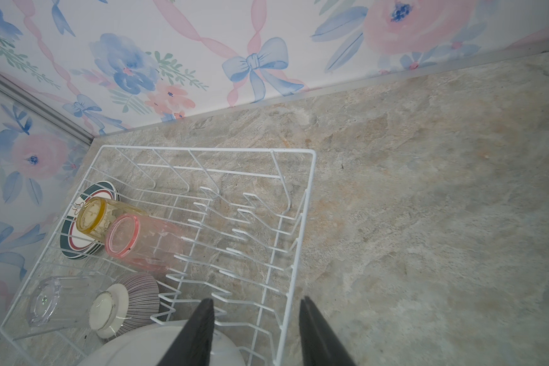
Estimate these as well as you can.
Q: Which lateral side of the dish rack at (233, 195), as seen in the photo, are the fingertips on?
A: Right.
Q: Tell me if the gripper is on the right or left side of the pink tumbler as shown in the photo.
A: Right.
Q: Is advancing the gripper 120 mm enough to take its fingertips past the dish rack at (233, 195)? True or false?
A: False.
